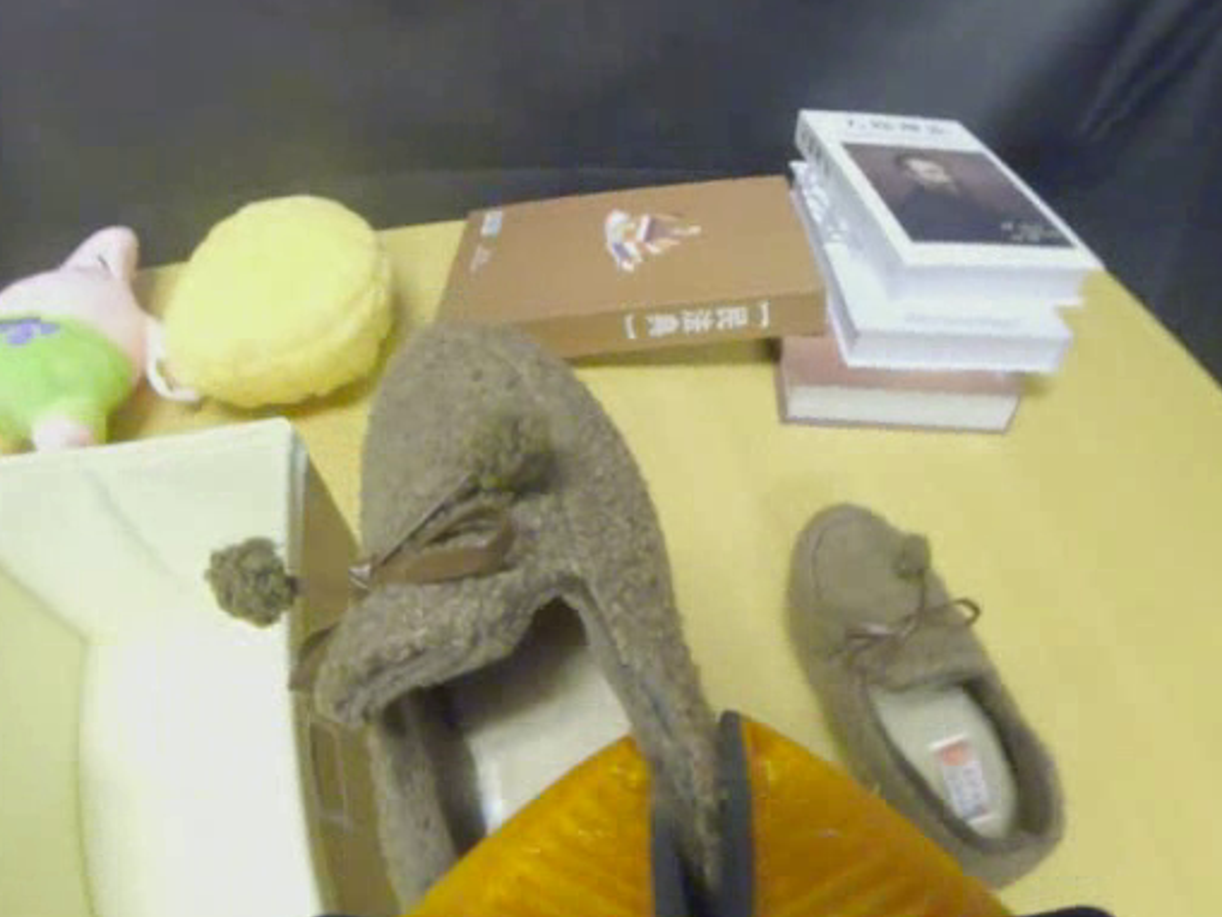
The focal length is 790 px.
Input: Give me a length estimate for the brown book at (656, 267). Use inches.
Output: 10.6 inches
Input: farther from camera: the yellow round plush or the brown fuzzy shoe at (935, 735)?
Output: The yellow round plush
